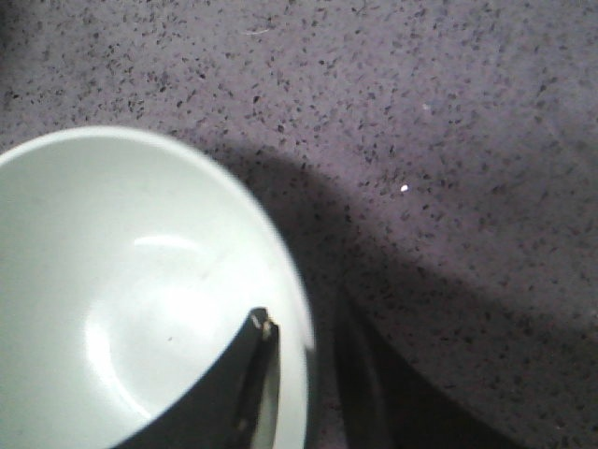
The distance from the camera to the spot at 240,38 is 186 millimeters.
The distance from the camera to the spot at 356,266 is 164 millimeters.
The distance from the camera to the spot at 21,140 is 202 millimeters.
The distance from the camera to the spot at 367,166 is 168 millimeters.
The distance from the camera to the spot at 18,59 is 208 millimeters.
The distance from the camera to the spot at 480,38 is 165 millimeters.
